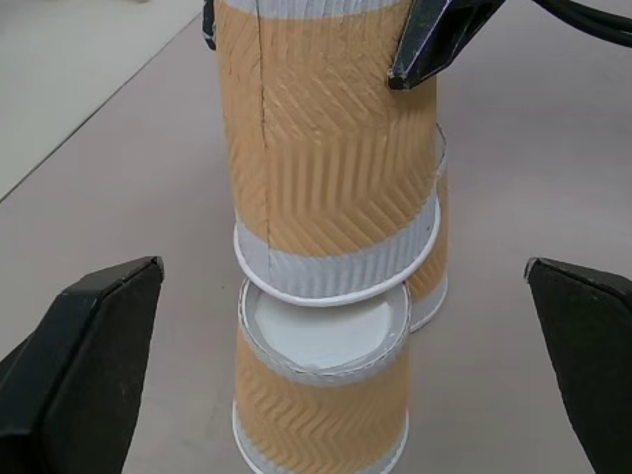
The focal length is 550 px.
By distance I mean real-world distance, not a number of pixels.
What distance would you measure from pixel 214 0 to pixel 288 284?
0.251ft

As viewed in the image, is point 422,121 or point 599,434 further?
point 422,121

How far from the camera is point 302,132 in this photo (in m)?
0.125

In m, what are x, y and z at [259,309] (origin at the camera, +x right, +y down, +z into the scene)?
(-0.017, 0.022, 0.162)

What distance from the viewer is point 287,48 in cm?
11.4

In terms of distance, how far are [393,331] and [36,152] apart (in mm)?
282

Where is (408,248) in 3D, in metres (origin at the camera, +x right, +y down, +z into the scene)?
(0.027, 0.003, 0.157)

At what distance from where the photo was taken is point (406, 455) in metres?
0.214

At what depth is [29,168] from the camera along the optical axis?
1.073 feet

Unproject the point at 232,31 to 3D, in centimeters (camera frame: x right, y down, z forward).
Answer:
(-1.9, -4.6, 12.0)

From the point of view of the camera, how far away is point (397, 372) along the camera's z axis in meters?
0.169

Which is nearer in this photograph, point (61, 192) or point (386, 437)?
point (386, 437)

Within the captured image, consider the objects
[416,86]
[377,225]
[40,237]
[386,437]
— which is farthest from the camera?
[40,237]

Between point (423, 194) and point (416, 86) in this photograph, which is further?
point (423, 194)

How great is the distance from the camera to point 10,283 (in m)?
0.267

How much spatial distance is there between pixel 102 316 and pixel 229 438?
16.1cm

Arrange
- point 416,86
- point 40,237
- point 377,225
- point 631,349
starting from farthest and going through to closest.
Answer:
point 40,237 → point 377,225 → point 416,86 → point 631,349

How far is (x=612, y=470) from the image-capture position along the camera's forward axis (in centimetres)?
7.7

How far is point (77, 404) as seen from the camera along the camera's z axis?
0.209ft

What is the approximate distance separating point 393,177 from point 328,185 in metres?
0.018

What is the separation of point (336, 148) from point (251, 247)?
0.044 meters

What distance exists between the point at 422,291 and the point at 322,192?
116mm

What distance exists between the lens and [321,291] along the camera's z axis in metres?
0.154
